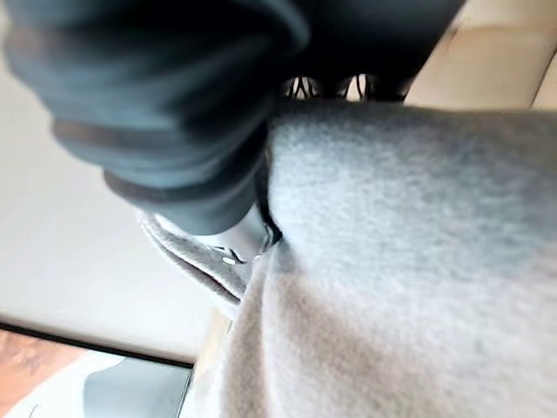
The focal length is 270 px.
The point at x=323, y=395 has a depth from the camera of 8.2 centimeters.
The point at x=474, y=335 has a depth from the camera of 6.7 centimeters.
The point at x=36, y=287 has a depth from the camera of 76.0 centimeters.
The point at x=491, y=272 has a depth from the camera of 6.5 centimeters.
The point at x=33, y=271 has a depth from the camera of 73.8 centimeters.
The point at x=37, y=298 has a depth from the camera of 77.3 centimeters.
